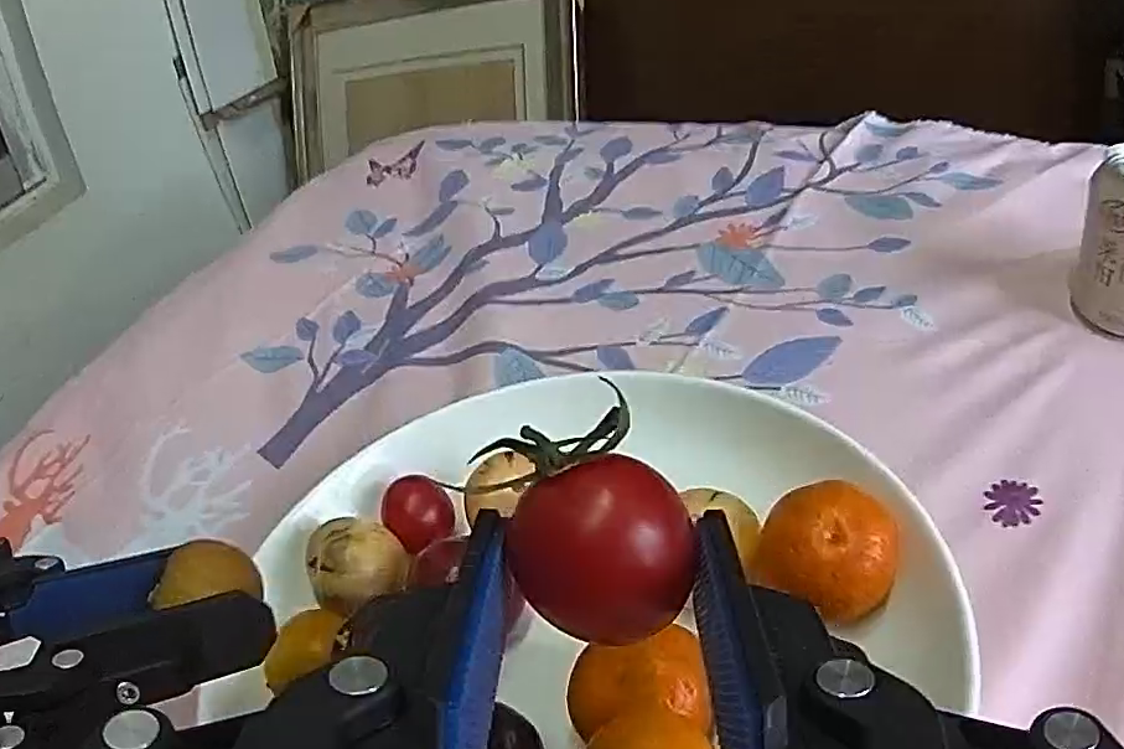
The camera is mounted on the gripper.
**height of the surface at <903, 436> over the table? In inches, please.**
0.0 inches.

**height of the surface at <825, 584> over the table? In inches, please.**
1.4 inches.

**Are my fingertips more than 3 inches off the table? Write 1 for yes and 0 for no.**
1.

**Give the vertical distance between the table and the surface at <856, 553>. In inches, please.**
1.7 inches.

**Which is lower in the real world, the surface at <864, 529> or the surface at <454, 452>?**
The surface at <454, 452>.

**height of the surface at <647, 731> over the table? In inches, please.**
2.3 inches.

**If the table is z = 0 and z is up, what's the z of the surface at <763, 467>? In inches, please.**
0.8 inches.

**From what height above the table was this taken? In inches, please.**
9.2 inches.

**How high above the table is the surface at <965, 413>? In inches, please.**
0.0 inches.

